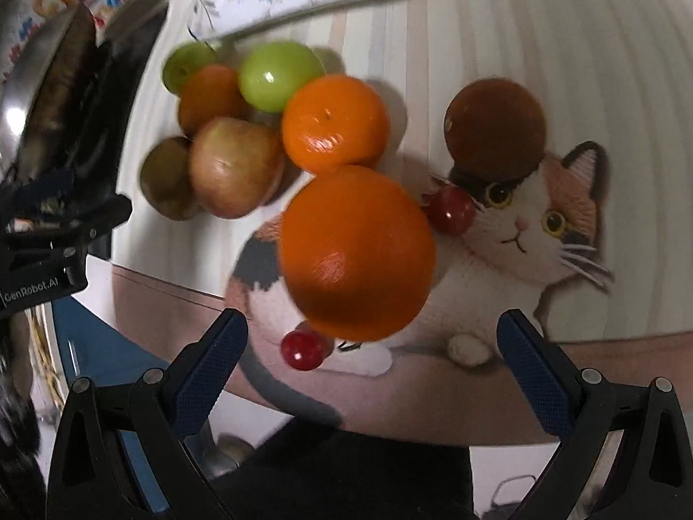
**If air were blown at the dark brown fruit seen at (494, 121) from the photo's middle outward, which way would the dark brown fruit seen at (494, 121) be pushed, left or right?**
right

**Looking at this photo, which side of the big orange seen at (355, 242) holds the dark brown fruit seen at (494, 121), right or left?**
right

**Which would a vertical shutter slit moving right-to-left across the frame expose last, the printed calico cat seen at (532, 235) or the big orange seen at (355, 242)?**
the big orange

